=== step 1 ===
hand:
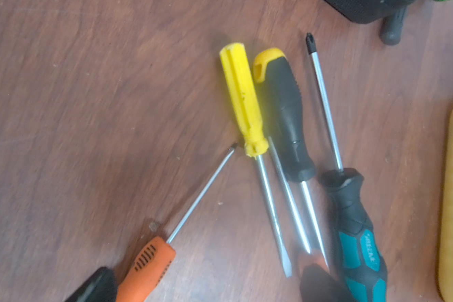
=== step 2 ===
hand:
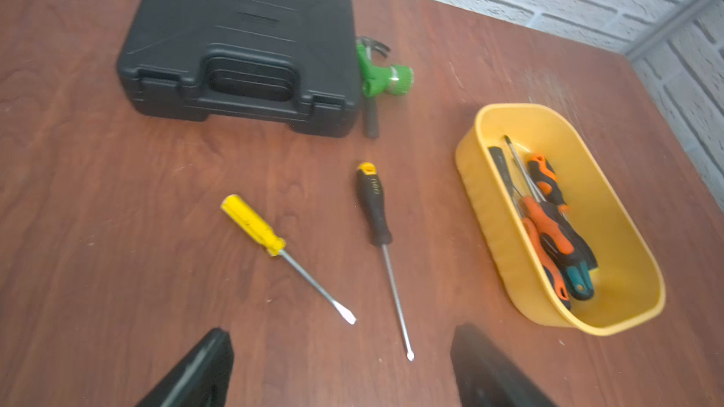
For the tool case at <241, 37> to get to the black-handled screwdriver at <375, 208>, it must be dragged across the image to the right.
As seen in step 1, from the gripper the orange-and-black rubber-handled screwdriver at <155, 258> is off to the left.
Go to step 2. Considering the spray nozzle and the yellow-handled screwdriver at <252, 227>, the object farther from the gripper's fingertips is the spray nozzle.
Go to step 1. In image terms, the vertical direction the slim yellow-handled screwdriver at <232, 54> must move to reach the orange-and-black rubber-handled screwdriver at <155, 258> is down.
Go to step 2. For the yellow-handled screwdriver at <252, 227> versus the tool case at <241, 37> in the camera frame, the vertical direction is down.
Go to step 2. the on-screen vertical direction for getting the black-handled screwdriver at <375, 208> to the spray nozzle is up
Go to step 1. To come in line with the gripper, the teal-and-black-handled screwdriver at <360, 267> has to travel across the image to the left.
